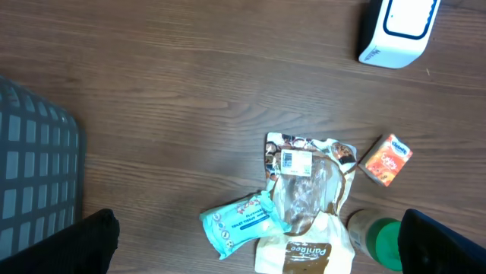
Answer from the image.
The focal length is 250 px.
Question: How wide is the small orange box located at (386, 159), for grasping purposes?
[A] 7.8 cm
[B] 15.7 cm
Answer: [A] 7.8 cm

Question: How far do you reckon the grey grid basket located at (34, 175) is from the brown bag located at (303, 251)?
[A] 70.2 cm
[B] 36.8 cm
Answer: [B] 36.8 cm

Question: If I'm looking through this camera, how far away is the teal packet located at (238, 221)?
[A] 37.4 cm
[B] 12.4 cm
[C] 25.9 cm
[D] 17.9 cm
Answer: [A] 37.4 cm

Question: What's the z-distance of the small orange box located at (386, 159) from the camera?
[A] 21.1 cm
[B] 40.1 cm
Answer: [B] 40.1 cm

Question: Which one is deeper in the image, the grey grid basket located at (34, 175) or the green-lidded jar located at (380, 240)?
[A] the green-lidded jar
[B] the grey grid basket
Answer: [A] the green-lidded jar

